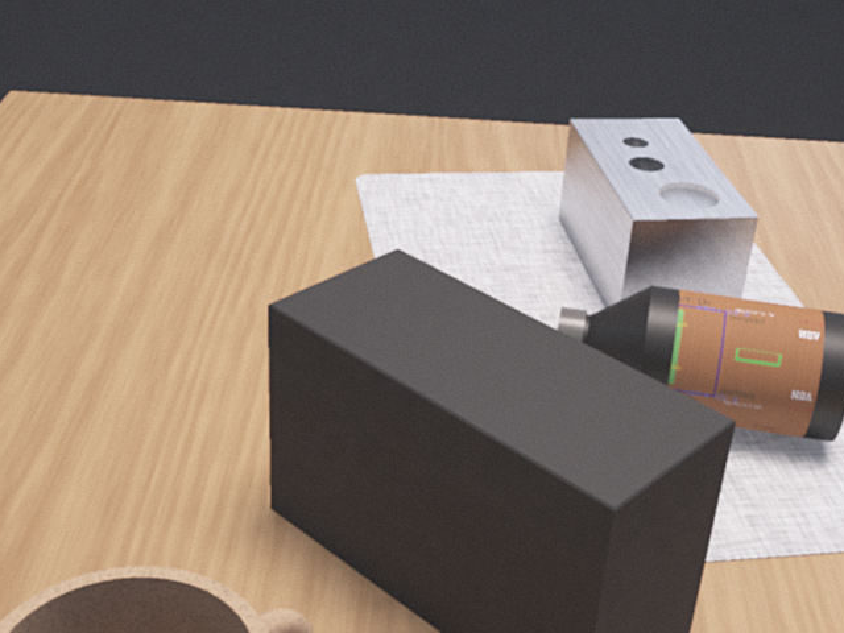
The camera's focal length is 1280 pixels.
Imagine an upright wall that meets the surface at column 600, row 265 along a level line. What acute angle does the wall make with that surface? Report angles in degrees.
0
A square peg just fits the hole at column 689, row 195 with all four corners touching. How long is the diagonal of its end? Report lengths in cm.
3.4
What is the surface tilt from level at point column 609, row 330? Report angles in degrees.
51
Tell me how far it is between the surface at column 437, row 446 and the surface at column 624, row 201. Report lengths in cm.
27.7
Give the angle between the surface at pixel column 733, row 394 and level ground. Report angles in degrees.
88
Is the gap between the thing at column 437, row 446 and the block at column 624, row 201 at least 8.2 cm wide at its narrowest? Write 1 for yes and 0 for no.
1
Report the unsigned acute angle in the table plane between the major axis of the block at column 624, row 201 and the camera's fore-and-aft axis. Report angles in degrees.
10
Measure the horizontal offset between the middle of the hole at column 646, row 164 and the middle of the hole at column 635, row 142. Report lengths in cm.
3.1
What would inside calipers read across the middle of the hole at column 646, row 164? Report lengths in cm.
2.1
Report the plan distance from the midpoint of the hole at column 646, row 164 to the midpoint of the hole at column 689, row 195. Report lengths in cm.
4.4
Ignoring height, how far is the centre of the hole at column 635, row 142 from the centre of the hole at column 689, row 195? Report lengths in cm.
7.4
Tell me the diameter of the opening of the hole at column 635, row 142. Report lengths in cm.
1.6
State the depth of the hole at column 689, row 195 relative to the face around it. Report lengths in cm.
0.4
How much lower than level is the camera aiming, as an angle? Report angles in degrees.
31
